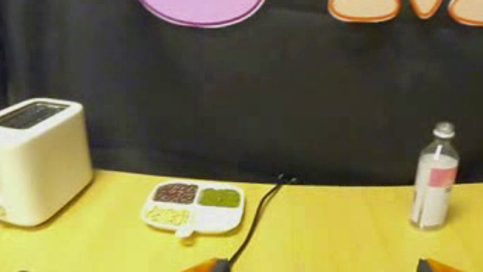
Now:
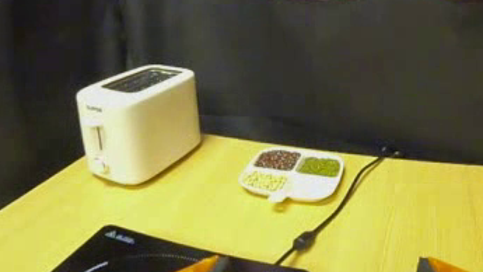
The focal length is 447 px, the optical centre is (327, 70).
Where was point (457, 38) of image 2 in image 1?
[346, 64]
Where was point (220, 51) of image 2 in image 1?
[103, 82]
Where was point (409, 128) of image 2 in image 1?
[300, 154]
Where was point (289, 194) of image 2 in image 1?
[195, 227]
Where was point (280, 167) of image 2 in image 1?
[180, 200]
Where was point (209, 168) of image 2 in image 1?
[106, 205]
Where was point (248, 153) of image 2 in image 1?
[145, 187]
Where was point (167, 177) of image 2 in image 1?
[65, 216]
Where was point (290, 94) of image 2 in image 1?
[179, 125]
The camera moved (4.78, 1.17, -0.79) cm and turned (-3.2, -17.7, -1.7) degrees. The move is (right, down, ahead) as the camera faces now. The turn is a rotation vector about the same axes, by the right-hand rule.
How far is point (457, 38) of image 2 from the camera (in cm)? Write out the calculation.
Same point in image 1: (346, 64)
Lens distortion: too large to triangulate
Depth ≈ 72.1 cm
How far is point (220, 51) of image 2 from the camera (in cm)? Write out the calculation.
Same point in image 1: (103, 82)
Lens distortion: too large to triangulate
Depth ≈ 85.9 cm
